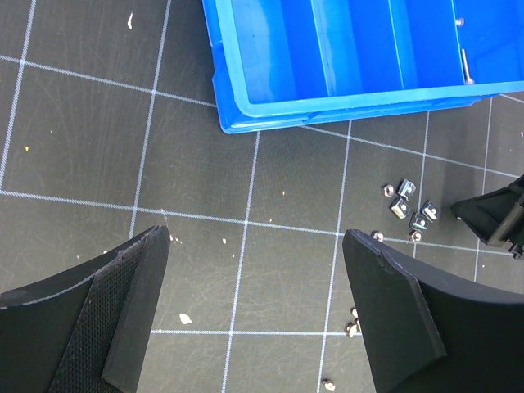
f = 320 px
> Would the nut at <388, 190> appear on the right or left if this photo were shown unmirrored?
Right.
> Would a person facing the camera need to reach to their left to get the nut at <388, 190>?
Yes.
